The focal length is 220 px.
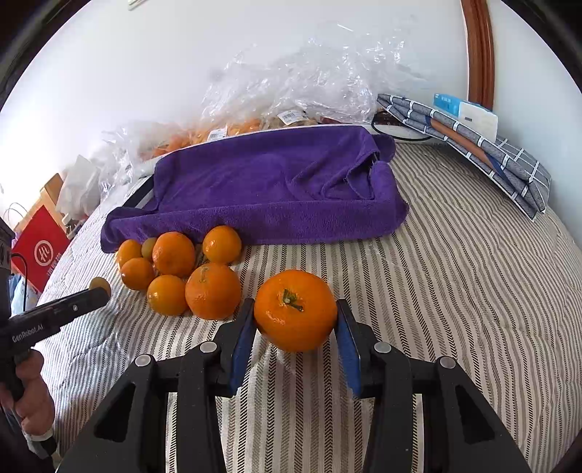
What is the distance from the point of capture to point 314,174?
0.248 m

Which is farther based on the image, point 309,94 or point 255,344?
point 309,94

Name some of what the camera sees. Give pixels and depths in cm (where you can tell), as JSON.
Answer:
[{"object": "large orange", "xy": [295, 309], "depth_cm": 9.4}, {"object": "red bag", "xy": [40, 247]}, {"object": "purple towel", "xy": [269, 186], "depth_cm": 25.4}]

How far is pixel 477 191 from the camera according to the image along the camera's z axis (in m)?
0.207

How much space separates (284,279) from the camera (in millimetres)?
107

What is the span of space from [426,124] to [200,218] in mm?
338

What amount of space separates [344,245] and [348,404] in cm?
12.2

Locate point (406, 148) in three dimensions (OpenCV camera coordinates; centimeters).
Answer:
(18.0, -16.0, 30.6)

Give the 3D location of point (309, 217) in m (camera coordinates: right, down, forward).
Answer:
(0.011, -0.022, 0.169)

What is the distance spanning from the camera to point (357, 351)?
73 mm

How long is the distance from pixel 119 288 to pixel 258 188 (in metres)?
0.199

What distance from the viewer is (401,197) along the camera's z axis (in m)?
0.215

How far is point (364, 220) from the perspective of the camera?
0.163 m

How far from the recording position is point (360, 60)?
0.809ft

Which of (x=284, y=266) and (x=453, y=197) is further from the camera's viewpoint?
(x=453, y=197)

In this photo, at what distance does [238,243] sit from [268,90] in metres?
0.384

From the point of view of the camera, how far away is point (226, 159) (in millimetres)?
335

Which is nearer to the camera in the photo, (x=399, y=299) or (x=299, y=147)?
(x=399, y=299)
